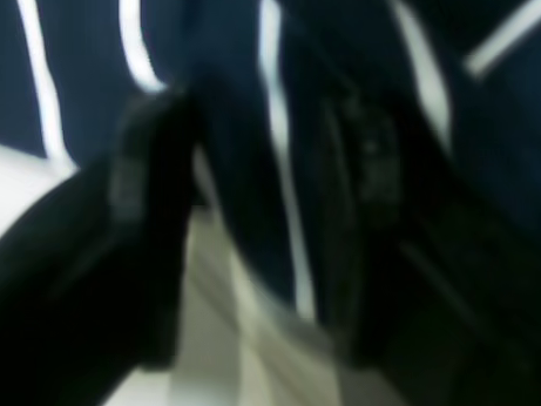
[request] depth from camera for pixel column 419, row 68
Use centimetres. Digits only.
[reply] 10.7
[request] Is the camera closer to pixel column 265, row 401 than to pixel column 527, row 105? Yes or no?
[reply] No
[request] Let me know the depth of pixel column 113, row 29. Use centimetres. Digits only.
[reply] 12.2
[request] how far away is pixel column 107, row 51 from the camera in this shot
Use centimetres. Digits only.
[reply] 12.4
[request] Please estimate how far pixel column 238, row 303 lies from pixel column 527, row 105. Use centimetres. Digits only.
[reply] 6.8
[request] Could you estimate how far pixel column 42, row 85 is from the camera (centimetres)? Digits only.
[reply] 13.0
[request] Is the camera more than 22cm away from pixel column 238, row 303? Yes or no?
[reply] No
